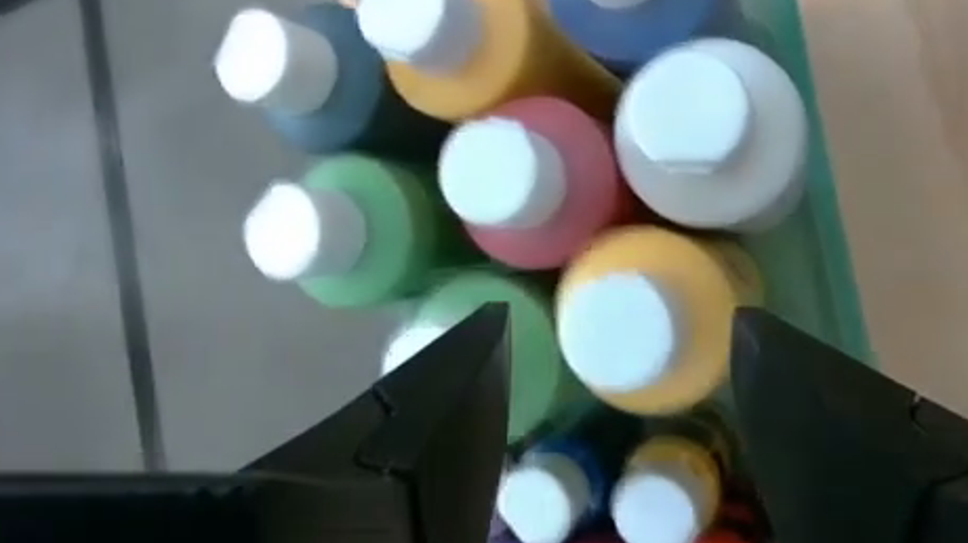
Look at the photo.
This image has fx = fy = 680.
- Which way would you flick the pink bottle near [537, 192], right or left from the camera's view, to widen its gap to the white bottle near [710, 121]?
= left
- If the photo is revealed on screen with an upward wipe, which of the white bottle near [710, 121] or the green bottle near [354, 232] shows up first?
= the green bottle
- Counting pixel columns from the left edge, does the white bottle near [710, 121] come before the middle column?
= no
- Would 'it's to the left of the pink bottle near [537, 192]' be a correct hint for locating the green bottle near [354, 232] in this photo?
= yes
